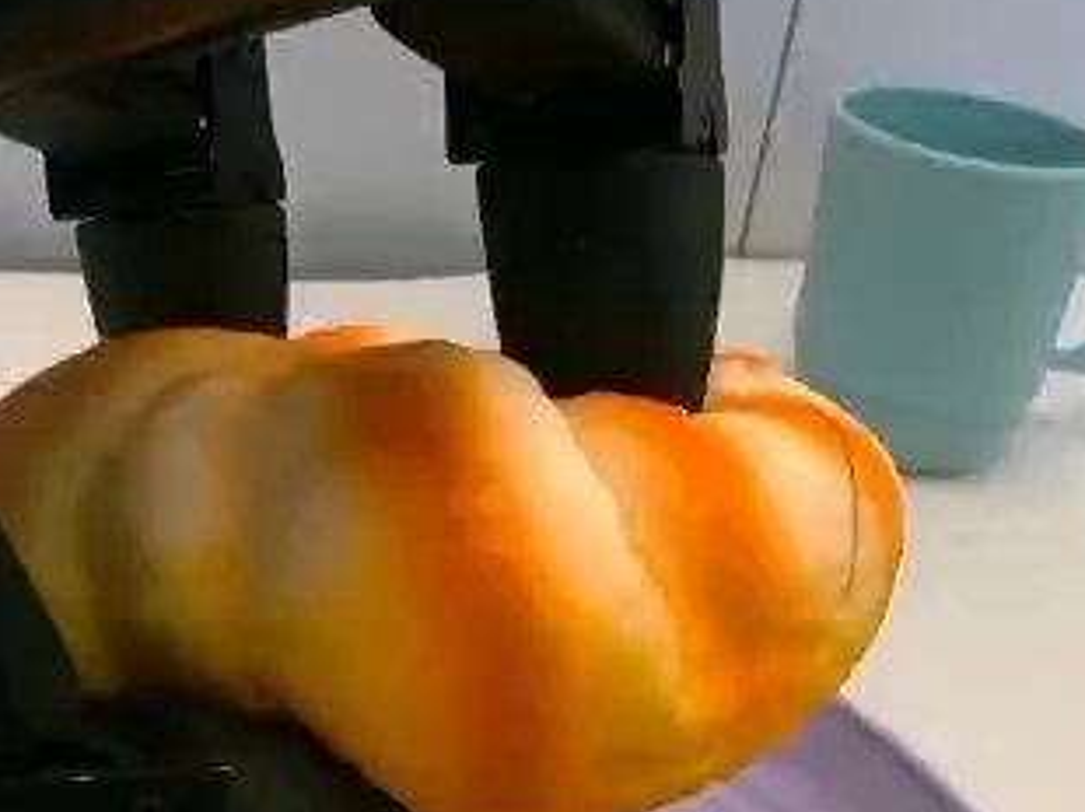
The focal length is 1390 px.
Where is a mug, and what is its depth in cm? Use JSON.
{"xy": [957, 222], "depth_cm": 35.2}
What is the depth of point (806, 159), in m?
0.506
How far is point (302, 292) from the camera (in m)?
0.449
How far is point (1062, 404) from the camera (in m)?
0.440
